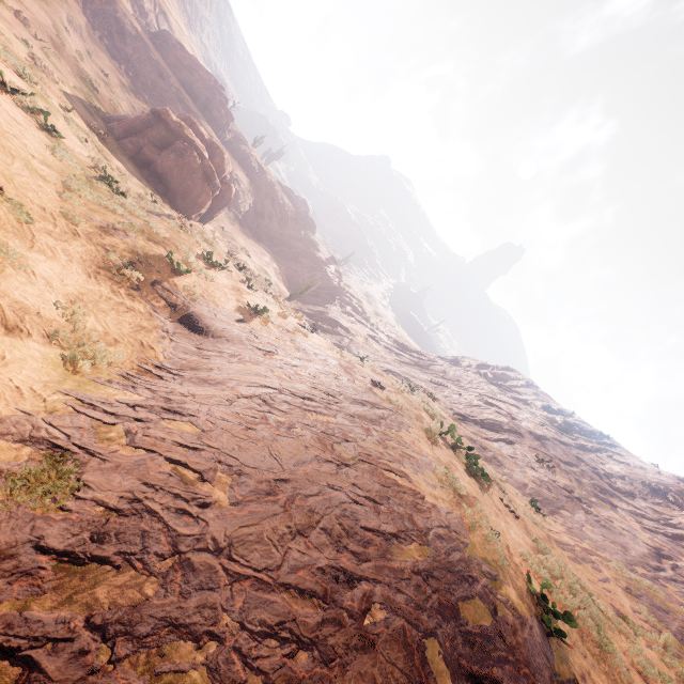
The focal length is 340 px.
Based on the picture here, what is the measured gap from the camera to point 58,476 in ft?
11.4

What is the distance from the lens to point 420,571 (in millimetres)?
4535

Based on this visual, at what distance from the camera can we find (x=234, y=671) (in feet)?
9.35

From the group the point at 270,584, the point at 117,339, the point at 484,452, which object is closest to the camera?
the point at 270,584

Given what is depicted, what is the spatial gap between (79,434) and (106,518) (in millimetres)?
1312

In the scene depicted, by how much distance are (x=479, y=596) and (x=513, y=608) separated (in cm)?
70

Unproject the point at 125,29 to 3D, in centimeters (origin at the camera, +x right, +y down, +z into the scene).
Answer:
(-2369, -3422, 3744)

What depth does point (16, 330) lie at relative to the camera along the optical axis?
16.3ft

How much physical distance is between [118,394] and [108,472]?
1.76 metres

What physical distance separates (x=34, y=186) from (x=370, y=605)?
11.0 metres

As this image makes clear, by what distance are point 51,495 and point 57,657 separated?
1393mm

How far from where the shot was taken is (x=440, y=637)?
13.0 feet

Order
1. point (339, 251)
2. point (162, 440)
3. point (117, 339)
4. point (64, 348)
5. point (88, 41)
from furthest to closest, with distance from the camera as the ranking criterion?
1. point (339, 251)
2. point (88, 41)
3. point (117, 339)
4. point (64, 348)
5. point (162, 440)

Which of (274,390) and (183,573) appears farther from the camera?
(274,390)

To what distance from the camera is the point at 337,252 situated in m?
77.6

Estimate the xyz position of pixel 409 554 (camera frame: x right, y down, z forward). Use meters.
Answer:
(0.93, 2.90, 4.68)

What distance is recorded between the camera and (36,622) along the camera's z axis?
252cm

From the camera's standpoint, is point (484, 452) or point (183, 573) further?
point (484, 452)

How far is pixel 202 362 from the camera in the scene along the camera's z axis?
7.76 m

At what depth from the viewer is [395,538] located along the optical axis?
15.8 ft

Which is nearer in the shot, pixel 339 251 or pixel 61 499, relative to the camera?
pixel 61 499

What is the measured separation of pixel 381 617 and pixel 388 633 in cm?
15

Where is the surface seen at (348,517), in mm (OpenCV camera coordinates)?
(97, 2460, 4785)
